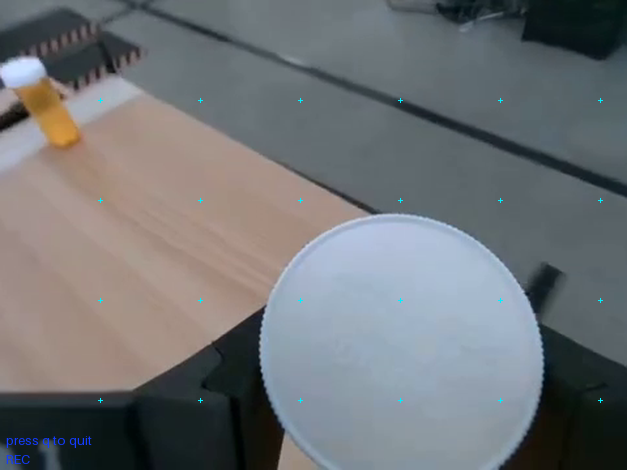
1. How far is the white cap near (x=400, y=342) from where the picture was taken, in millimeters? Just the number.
65
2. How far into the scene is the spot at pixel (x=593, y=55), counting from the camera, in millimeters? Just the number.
1998
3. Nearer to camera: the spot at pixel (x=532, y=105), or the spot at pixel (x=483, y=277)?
spot at pixel (x=483, y=277)
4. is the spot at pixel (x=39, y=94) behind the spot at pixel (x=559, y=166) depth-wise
no
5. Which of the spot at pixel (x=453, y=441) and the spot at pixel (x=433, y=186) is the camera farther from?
spot at pixel (x=433, y=186)
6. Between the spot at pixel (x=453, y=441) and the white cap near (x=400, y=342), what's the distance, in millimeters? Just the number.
16
